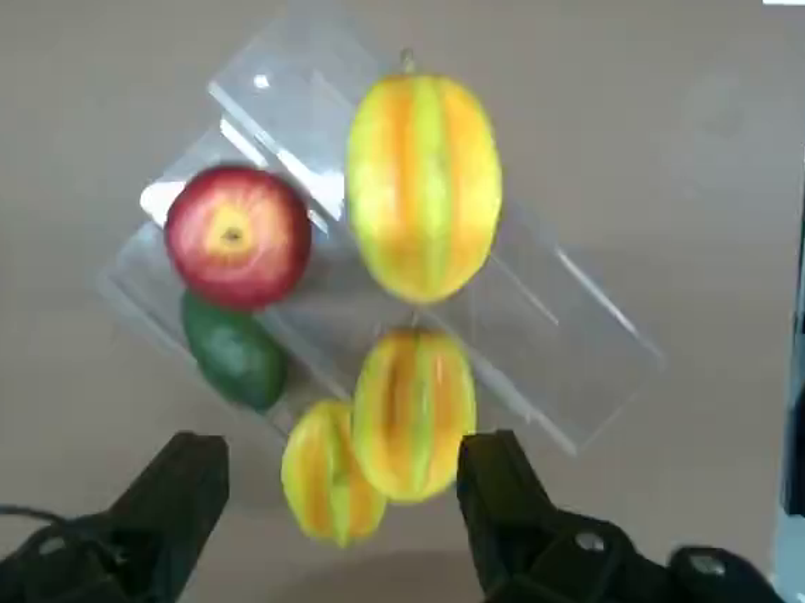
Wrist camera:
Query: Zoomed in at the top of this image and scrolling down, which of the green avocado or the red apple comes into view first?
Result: The red apple
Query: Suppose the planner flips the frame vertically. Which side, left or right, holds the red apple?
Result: Left
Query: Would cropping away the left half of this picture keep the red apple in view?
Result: No
